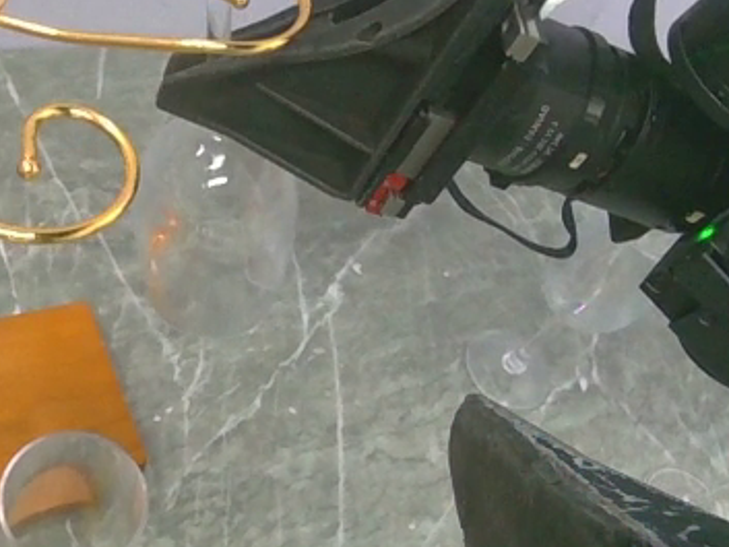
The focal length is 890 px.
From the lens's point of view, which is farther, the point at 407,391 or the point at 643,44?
the point at 407,391

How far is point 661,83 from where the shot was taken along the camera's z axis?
0.33 m

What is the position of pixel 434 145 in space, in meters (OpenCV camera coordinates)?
(0.023, -0.044, 0.313)

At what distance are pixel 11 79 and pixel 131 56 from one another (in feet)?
0.35

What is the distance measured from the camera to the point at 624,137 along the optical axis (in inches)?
12.90

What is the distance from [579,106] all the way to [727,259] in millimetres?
72

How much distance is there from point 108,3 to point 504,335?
1.353ft

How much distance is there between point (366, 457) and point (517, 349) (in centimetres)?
16.9

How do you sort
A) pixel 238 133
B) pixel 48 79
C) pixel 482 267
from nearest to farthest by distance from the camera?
1. pixel 238 133
2. pixel 48 79
3. pixel 482 267

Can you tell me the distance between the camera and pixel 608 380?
0.72 meters

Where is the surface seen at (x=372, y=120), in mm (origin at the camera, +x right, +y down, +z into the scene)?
(2, -53, 318)

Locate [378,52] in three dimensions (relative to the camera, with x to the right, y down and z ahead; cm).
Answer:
(0.4, -7.3, 30.0)

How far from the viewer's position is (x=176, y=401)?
569 millimetres

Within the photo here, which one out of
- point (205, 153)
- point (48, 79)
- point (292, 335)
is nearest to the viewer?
point (205, 153)

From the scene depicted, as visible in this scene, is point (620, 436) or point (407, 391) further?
point (620, 436)

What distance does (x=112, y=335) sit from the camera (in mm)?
579

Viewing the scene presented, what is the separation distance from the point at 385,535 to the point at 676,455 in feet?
0.84

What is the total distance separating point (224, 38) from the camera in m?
0.32

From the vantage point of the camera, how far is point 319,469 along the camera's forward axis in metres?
0.58

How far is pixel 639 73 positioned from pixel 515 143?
1.94 inches

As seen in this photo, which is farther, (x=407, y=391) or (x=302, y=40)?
(x=407, y=391)

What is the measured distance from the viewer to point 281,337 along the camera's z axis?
631 millimetres

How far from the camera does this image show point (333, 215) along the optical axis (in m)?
0.72
